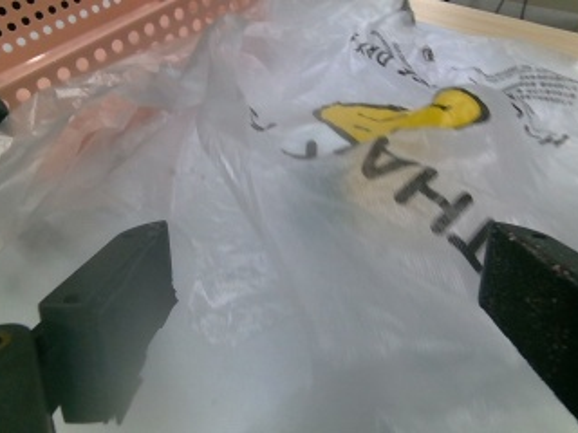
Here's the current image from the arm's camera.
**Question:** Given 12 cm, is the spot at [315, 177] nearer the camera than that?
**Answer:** Nope

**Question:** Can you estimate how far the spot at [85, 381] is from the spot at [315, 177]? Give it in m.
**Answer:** 0.217 m

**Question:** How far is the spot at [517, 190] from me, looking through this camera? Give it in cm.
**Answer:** 24.0 cm

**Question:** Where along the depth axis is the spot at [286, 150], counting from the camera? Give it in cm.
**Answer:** 29.3 cm

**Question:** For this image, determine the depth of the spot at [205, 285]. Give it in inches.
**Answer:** 9.3 in

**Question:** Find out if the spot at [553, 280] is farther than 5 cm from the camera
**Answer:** Yep

